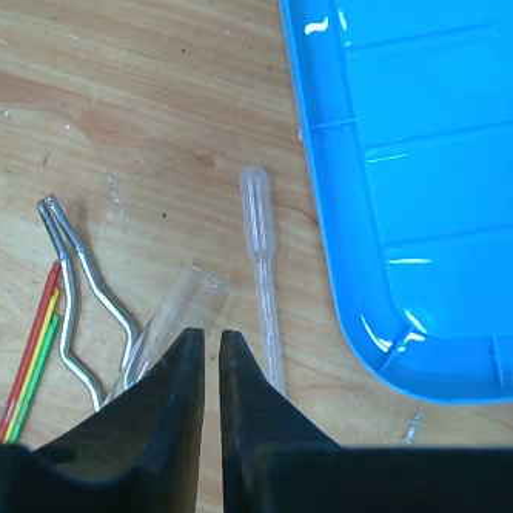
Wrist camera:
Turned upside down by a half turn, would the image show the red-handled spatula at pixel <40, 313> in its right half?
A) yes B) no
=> A
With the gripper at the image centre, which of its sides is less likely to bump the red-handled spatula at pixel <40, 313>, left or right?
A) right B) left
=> A
